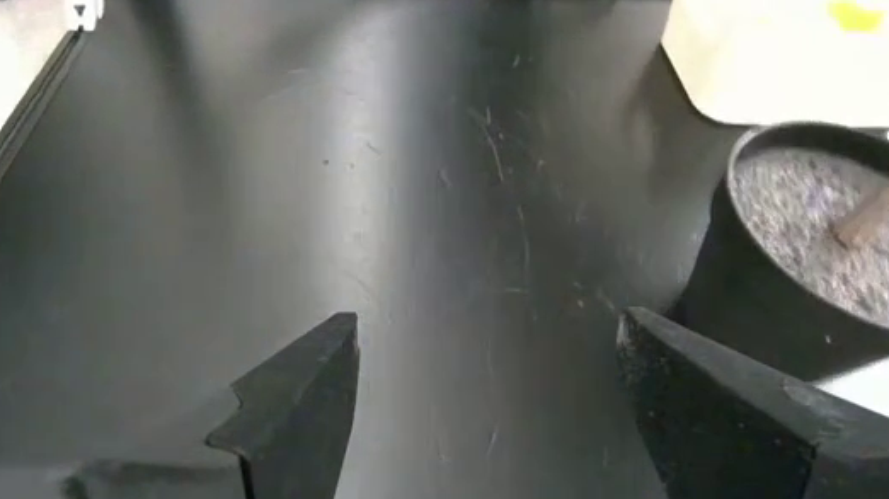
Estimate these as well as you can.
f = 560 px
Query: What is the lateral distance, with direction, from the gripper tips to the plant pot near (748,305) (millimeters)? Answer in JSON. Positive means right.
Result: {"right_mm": 120}
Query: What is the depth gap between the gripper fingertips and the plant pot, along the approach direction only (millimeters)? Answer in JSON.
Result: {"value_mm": 121}
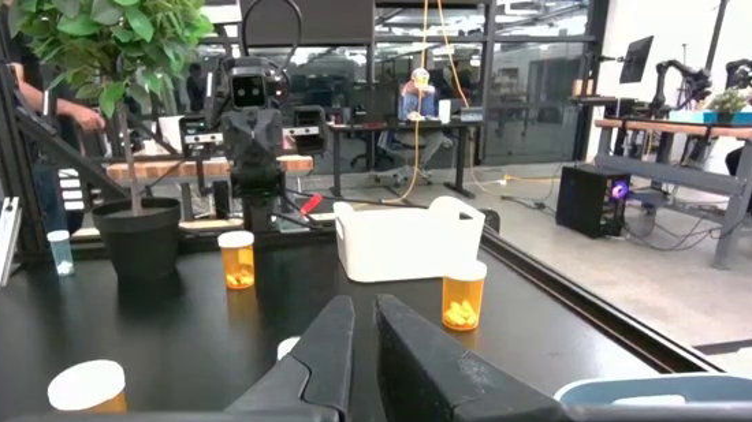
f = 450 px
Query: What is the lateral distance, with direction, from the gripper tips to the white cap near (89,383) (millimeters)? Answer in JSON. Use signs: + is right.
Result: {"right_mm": -167}
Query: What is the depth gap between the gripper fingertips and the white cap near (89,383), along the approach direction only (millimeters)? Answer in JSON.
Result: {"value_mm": 145}
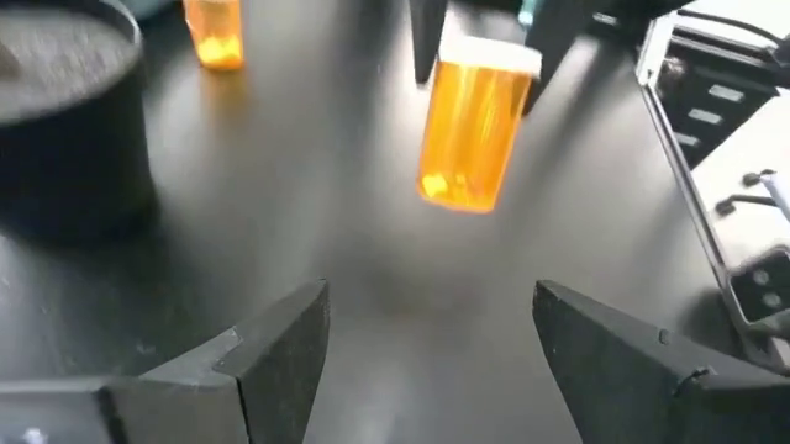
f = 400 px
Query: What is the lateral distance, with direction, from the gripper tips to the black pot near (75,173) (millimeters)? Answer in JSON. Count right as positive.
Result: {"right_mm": -159}
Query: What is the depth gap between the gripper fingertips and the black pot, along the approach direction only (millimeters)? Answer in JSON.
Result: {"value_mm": 83}
